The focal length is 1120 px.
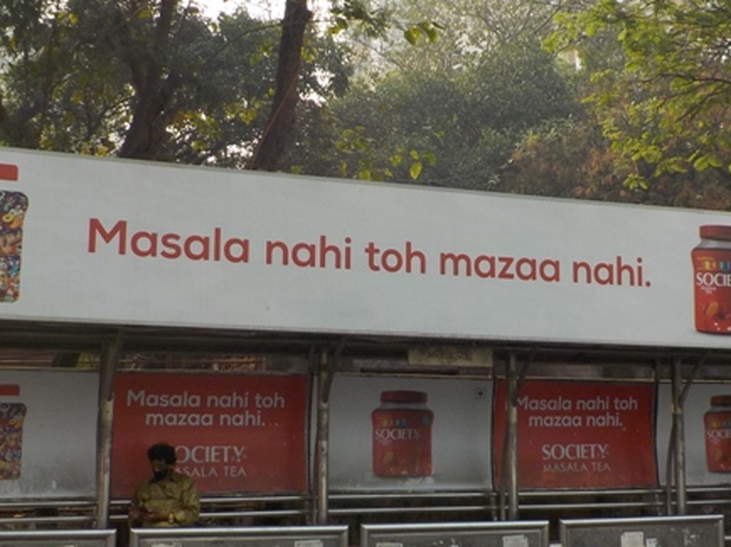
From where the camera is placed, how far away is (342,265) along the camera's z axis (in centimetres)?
829

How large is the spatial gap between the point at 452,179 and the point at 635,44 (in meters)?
12.9

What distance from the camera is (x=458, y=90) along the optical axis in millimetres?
30388

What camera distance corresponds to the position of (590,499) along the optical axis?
11.6 metres

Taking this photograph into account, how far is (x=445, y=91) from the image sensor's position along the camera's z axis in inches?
1193

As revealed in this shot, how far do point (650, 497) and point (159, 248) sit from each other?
227 inches

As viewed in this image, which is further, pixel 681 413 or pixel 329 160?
pixel 329 160

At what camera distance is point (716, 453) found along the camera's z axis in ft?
35.8

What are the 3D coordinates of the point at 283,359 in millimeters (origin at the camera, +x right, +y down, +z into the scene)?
(-683, 719, 9366)

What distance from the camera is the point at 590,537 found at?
30.0 ft

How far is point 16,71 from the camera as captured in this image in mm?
14289

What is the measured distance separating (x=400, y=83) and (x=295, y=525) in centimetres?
2343

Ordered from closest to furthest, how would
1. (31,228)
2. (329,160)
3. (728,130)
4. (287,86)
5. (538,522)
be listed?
1. (31,228)
2. (538,522)
3. (287,86)
4. (728,130)
5. (329,160)

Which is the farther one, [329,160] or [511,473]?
[329,160]

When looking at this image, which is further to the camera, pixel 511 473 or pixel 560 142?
pixel 560 142

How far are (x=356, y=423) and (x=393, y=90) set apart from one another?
2205 cm

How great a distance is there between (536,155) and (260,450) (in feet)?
58.0

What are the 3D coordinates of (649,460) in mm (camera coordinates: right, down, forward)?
(2734, 1801, 10718)

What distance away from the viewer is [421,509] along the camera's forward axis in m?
9.76

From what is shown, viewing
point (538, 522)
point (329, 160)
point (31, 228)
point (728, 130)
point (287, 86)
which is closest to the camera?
point (31, 228)

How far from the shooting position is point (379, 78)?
110 ft

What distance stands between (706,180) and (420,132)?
339 inches

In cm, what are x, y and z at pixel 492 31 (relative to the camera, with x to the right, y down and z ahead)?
(405, -772, 3548)
